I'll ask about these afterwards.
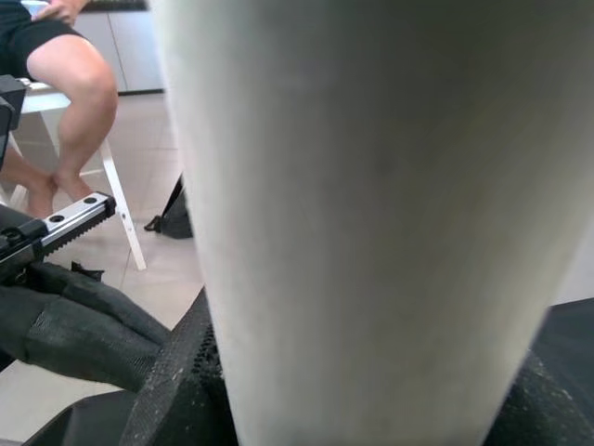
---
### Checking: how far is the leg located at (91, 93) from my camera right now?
88.3 cm

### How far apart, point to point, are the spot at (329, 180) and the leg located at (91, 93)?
102.6 cm

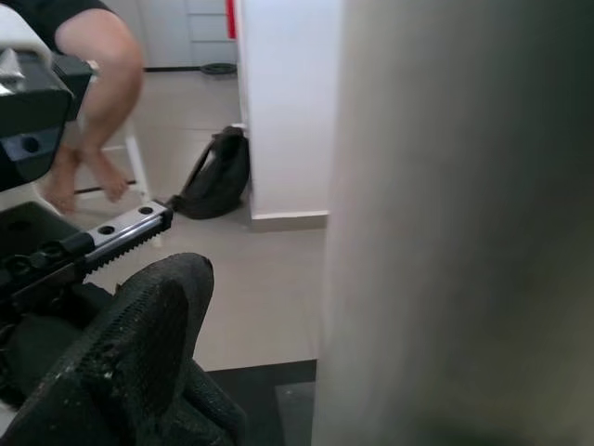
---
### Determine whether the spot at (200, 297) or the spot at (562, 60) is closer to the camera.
the spot at (562, 60)

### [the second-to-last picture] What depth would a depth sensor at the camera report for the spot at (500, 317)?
5.4 cm

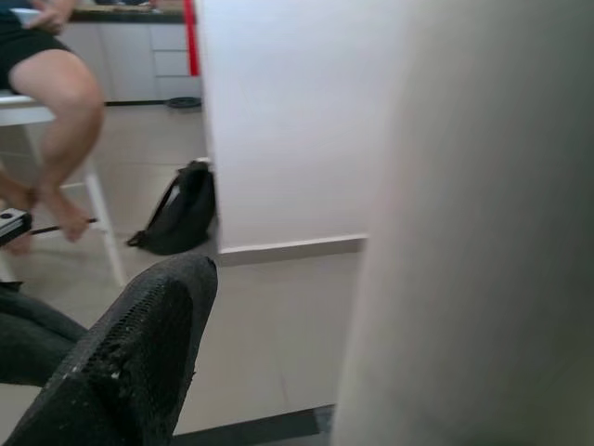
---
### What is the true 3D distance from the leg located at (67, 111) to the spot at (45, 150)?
12.4 cm

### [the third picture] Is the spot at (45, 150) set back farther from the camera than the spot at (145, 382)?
yes

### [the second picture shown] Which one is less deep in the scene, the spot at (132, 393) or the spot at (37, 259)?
the spot at (132, 393)

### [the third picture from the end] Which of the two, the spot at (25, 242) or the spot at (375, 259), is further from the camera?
the spot at (25, 242)

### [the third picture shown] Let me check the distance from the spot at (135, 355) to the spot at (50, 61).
107.7 cm

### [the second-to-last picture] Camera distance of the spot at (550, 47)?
6.2 cm

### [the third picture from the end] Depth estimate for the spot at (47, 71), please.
85.0 cm

